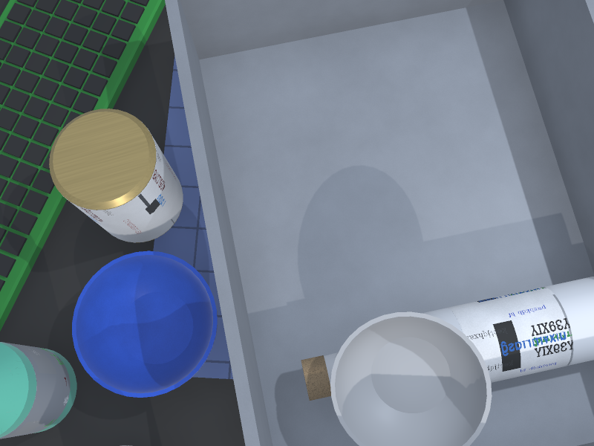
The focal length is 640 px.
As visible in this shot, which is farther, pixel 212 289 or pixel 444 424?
pixel 212 289

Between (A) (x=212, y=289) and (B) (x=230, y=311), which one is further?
(A) (x=212, y=289)

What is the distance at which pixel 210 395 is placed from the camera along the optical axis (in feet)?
1.67

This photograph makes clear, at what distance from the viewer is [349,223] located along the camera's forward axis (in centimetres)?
53.6

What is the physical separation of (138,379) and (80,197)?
15.1cm

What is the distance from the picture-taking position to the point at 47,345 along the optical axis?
0.52 metres

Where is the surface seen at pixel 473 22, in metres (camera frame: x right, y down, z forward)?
(0.160, -0.181, 0.581)

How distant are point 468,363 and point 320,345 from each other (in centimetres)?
12.7

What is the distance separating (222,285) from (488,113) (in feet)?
0.97

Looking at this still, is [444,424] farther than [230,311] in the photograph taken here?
Yes

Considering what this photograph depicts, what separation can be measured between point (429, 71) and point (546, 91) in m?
0.10

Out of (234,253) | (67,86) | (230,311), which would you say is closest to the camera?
(230,311)

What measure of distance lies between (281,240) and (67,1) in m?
0.29

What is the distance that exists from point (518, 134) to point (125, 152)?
13.03 inches

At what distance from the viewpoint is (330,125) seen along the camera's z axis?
0.56m

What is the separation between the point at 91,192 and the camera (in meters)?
0.43

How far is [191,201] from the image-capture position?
545 millimetres

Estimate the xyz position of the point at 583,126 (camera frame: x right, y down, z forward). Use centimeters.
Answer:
(22.0, -7.4, 49.2)

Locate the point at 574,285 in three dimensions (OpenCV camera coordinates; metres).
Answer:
(0.206, 0.046, 0.475)

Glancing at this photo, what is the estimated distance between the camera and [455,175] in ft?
1.79

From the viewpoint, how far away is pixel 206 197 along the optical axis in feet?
1.38

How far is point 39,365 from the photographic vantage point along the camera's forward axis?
1.479 feet

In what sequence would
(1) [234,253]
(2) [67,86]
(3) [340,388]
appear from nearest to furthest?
(3) [340,388], (1) [234,253], (2) [67,86]
